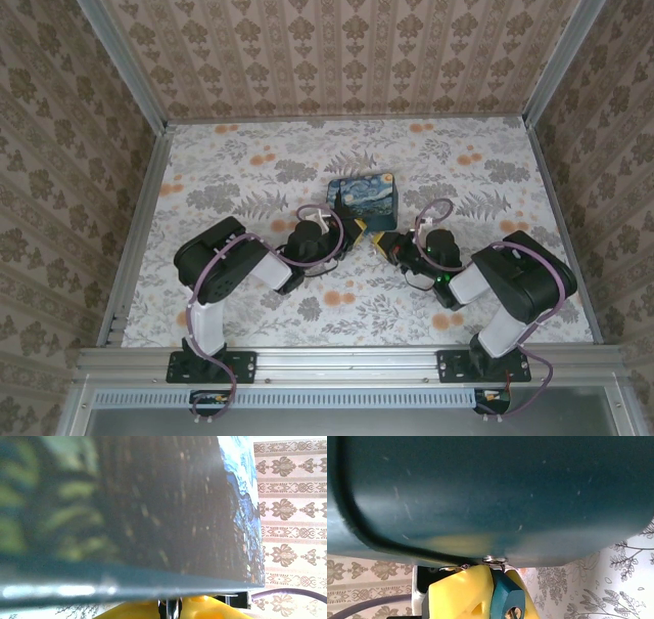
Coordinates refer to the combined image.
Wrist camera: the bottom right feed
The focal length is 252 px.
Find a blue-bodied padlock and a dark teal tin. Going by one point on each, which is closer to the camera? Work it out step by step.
Blue-bodied padlock: at (504, 603), depth ≈ 10.2 cm
Dark teal tin: at (499, 473), depth ≈ 4.8 cm
Comparison: 4.8 < 10.2
Closer: dark teal tin
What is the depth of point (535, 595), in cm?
31.0
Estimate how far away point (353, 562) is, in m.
0.705
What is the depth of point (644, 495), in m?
0.053
